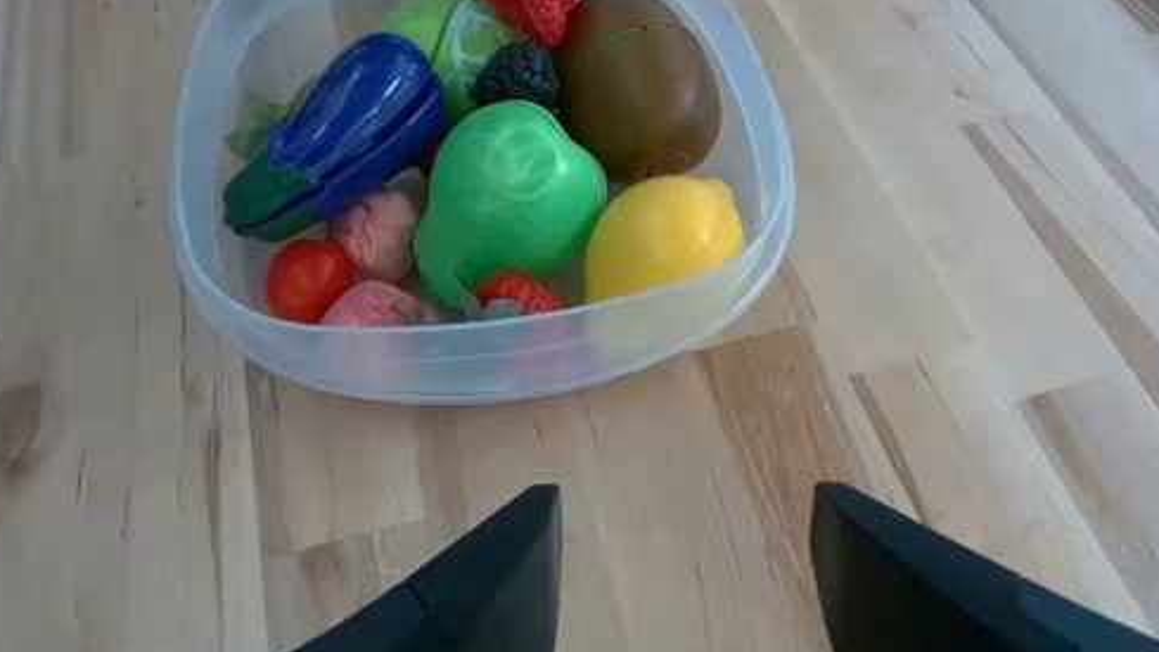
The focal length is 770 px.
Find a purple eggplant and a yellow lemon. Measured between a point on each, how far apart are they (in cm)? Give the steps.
Purple eggplant: at (337, 126), depth ≈ 20.6 cm
Yellow lemon: at (662, 238), depth ≈ 20.6 cm
Gap in the image plane ≈ 9.2 cm
Depth gap = 20.6 − 20.6 = 0.0 cm
Straight-line distance = √(gap in the image plane² + depth gap²) = √(9.2² + 0.0²) = 9.2 cm
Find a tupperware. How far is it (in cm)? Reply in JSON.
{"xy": [479, 337], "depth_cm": 19.9}
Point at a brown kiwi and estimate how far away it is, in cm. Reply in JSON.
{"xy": [638, 79], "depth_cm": 22.6}
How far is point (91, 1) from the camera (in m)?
0.31
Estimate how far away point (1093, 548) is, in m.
0.21
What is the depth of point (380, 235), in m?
0.22
